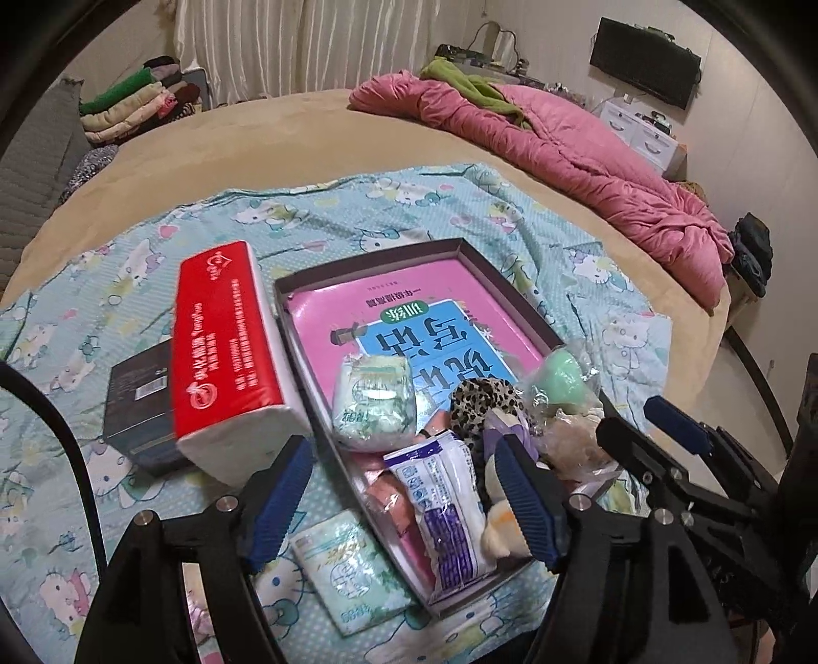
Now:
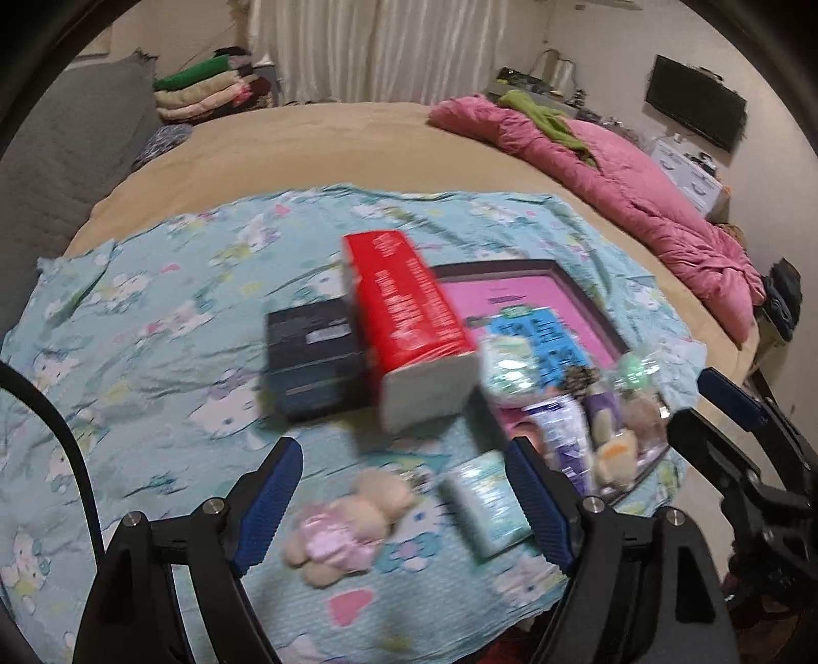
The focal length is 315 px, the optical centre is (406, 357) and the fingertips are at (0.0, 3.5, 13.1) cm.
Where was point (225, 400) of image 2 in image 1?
[103, 456]
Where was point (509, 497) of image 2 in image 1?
[363, 573]
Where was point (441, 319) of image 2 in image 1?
[244, 361]
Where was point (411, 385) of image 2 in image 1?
[214, 449]
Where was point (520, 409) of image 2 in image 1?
[382, 456]
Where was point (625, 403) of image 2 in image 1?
[547, 427]
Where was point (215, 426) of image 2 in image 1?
[98, 483]
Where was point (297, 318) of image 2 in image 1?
[132, 370]
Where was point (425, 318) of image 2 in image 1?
[223, 364]
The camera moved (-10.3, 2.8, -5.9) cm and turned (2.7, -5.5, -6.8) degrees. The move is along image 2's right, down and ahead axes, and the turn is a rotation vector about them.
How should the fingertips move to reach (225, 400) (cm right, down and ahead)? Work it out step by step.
Match in image 1: (103, 456)
Lens distortion: too large to triangulate
Depth: about 26.1 cm
Right of the camera: about -17.1 cm
Down from the camera: about 4.1 cm
From the fingertips = (right, down, depth) - fingertips = (-17.1, 4.1, 26.1) - (0.0, 3.5, 13.1) = (-17.1, 0.6, 13.0) cm
Between the fingers? no
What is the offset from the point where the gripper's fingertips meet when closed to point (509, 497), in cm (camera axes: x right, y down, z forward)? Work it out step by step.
Match in image 1: (363, 573)
Lens distortion: too large to triangulate
Depth: about 21.0 cm
Right of the camera: about 7.7 cm
Down from the camera: about 10.5 cm
From the fingertips = (right, down, depth) - fingertips = (7.7, 10.5, 21.0) - (0.0, 3.5, 13.1) = (7.7, 7.0, 7.9) cm
Between the fingers? no
